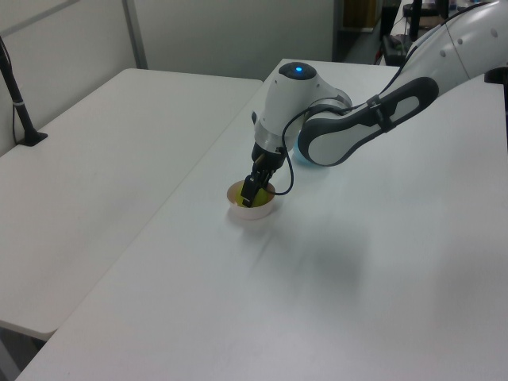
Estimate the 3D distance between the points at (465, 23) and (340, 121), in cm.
25.4
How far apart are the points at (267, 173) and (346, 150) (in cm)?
24.5
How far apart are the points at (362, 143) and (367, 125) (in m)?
0.038
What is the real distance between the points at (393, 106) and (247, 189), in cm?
36.9
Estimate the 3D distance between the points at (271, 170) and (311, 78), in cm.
22.9
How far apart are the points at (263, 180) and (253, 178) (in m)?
0.038
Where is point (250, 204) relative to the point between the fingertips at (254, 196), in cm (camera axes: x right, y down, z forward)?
-0.9, 1.8, -4.2
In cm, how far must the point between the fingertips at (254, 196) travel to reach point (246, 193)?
8.0
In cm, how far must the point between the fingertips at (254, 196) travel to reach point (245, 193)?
8.1
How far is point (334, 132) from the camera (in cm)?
85.8
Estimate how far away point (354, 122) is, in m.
0.846
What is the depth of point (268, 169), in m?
1.043
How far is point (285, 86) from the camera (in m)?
0.903
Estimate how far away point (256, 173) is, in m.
1.058
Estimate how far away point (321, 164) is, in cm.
89.9
